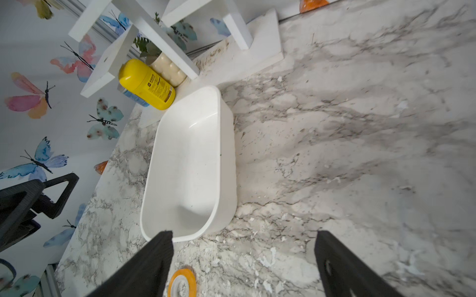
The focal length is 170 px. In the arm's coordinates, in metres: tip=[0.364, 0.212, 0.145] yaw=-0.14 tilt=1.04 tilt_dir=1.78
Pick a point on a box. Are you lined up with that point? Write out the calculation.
Box: at (228, 154)
Spot straight below the gripper: (298, 242)
Offset right in the image ~ -0.076 m
Offset up in the image ~ 0.108 m
Image right, in the arm's axes = (cos(yaw), sin(yaw)) = (cos(-0.14), sin(-0.14)) = (0.990, -0.140)
Image up, in the arm's axes = (-sin(yaw), cos(yaw)) = (0.140, 0.990)
Move = offset right * image right + offset up * image up = -0.076 * (0.990, -0.140) + 0.108 * (0.140, 0.990) = (-0.060, 0.118) m
Target = tip + move = (0.364, 0.212) + (-0.060, 0.118) = (0.304, 0.330) m
Distance to move = sqrt((-0.060)**2 + 0.118**2) = 0.132 m
Lined up (within 0.02 m)? 0.132 >= 0.02, so no
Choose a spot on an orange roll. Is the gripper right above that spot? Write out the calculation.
Orange roll: at (180, 273)
Spot straight below the gripper: (298, 242)
Offset right in the image ~ -0.192 m
Offset up in the image ~ -0.043 m
Image right, in the arm's axes = (cos(yaw), sin(yaw)) = (cos(-0.14), sin(-0.14)) = (0.990, -0.140)
Image up, in the arm's axes = (-sin(yaw), cos(yaw)) = (0.140, 0.990)
Move = offset right * image right + offset up * image up = -0.192 * (0.990, -0.140) + (-0.043) * (0.140, 0.990) = (-0.196, -0.016) m
Target = tip + move = (0.364, 0.212) + (-0.196, -0.016) = (0.168, 0.196) m
Distance to move = sqrt((-0.196)**2 + (-0.016)**2) = 0.197 m
Lined up (within 0.02 m)? 0.197 >= 0.02, so no
